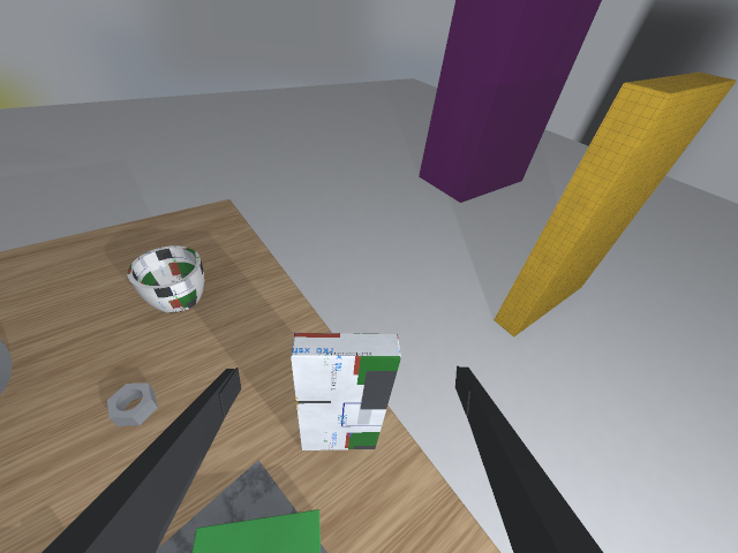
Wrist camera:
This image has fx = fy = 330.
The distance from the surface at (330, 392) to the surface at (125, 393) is 21.2 cm.
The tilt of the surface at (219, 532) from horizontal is 0°.
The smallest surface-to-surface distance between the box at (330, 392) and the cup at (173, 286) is 19.6 cm.
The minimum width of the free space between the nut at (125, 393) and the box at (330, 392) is 13.8 cm.
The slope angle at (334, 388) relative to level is 90°.
